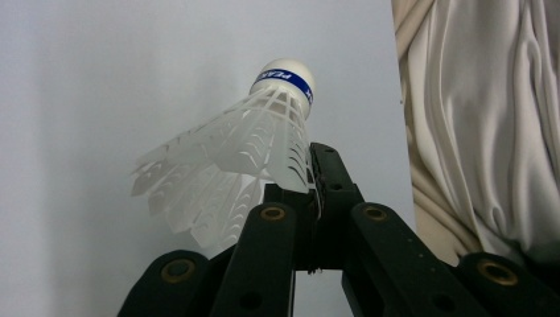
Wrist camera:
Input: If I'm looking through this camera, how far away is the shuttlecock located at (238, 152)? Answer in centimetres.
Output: 9.9
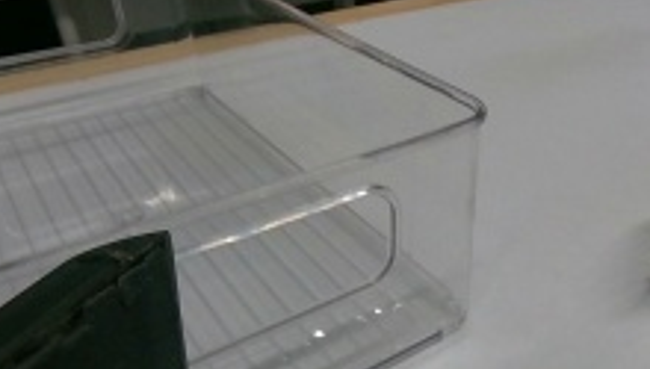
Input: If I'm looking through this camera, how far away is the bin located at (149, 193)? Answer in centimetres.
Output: 29.9
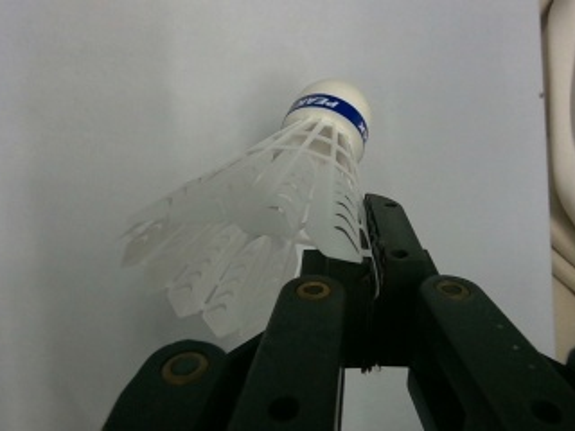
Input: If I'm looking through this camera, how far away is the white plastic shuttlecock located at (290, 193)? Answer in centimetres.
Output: 9.8
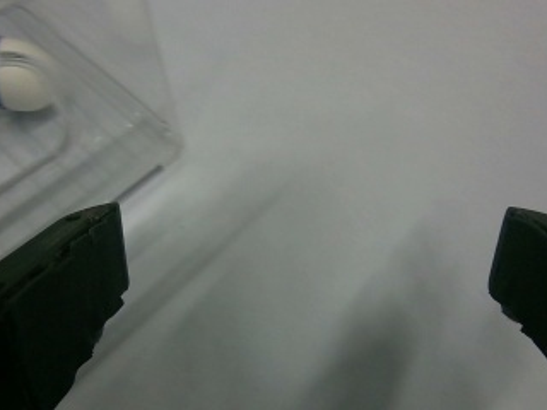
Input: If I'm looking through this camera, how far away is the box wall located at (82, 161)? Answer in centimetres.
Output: 14.2
